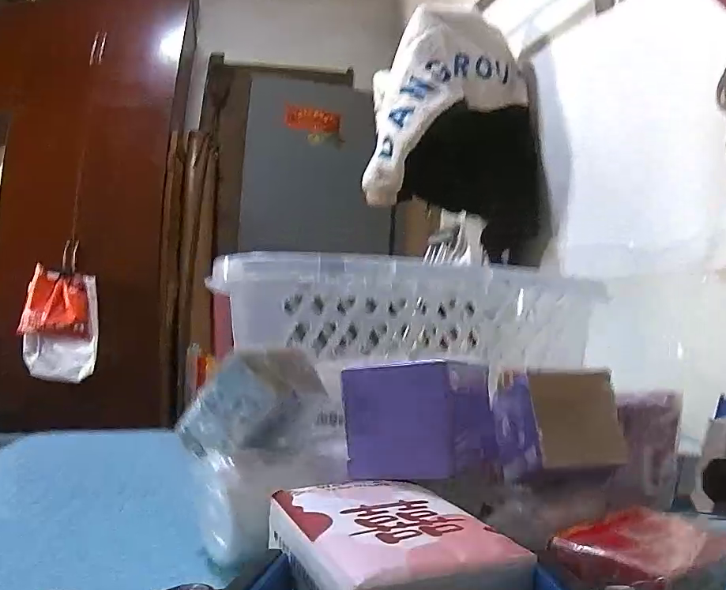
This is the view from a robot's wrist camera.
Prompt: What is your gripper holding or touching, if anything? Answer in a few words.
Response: A pink-and-white box with red lettering.

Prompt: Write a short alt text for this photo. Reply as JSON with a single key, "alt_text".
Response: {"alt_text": "A cluttered indoor surface with small boxes and packets in front of a white perforated plastic basket, with a tall reddish-brown cabinet in the background."}

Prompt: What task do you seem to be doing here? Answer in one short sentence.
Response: I seem to be picking up or moving a small box among other packaged items near a basket.

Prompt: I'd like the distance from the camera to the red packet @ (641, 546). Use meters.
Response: Around 0.146 metres

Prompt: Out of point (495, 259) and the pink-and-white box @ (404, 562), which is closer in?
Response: The pink-and-white box @ (404, 562)

